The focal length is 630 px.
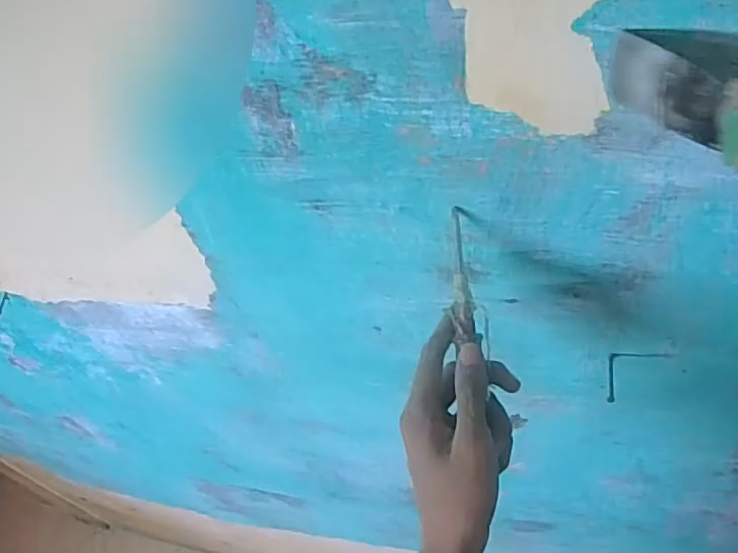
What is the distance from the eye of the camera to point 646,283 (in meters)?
0.426

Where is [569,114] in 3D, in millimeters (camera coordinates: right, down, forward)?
(109, -93, 330)

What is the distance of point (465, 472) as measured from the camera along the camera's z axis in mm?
355

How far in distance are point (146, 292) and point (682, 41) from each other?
1.783ft

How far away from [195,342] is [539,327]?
15.61 inches

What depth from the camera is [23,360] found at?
0.926 metres

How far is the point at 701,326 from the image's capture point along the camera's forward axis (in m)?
0.445

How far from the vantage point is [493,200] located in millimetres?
404

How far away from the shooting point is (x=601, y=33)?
284 millimetres

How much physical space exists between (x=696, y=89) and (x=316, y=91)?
0.216 meters

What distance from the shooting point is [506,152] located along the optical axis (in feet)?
1.209

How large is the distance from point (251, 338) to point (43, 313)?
1.064 feet

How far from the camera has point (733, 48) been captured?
265 millimetres

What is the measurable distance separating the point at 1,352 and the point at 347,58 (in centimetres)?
88.4

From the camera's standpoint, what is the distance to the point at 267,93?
378mm

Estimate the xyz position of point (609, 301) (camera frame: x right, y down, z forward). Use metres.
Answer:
(0.184, 0.017, 0.457)

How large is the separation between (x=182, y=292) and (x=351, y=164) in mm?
282

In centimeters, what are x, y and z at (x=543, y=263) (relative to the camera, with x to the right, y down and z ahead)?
(12.6, -1.1, 44.1)
